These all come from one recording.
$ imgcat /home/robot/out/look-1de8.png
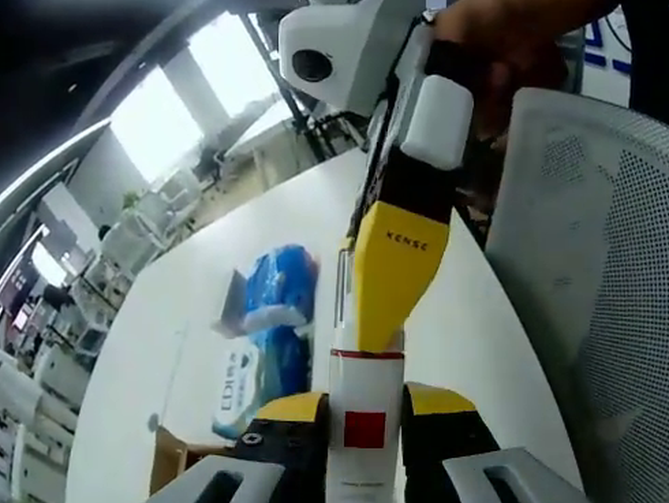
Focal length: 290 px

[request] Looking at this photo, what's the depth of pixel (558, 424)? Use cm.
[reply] about 15.7 centimetres
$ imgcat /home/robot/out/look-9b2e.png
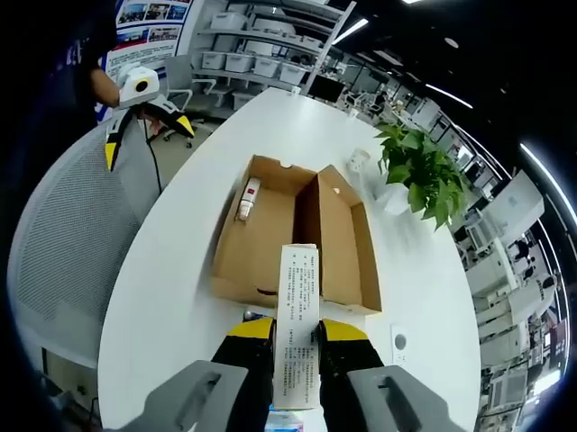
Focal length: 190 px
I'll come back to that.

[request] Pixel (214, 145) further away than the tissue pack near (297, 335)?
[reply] yes
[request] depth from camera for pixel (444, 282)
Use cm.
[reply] about 53.5 centimetres
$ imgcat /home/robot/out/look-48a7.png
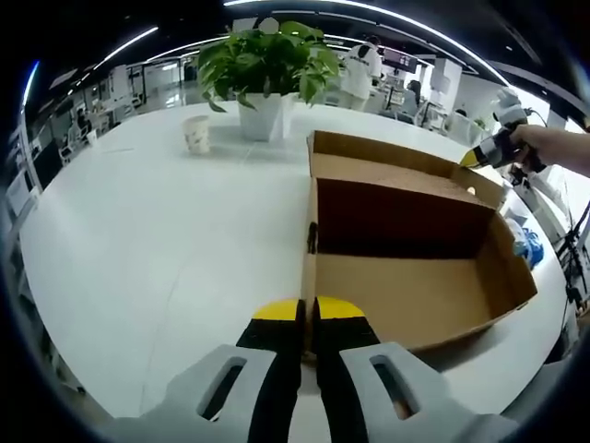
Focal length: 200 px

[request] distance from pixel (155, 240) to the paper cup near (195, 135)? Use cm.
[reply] about 25.9 centimetres
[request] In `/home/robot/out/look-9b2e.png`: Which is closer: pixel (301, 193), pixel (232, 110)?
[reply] pixel (301, 193)
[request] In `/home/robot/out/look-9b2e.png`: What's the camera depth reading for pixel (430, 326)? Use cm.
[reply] about 39.8 centimetres
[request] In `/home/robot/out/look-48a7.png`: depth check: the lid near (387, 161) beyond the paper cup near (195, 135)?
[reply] no
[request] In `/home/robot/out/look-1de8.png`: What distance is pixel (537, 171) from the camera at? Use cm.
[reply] about 22.1 centimetres
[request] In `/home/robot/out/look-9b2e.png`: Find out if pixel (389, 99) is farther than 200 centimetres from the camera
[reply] yes
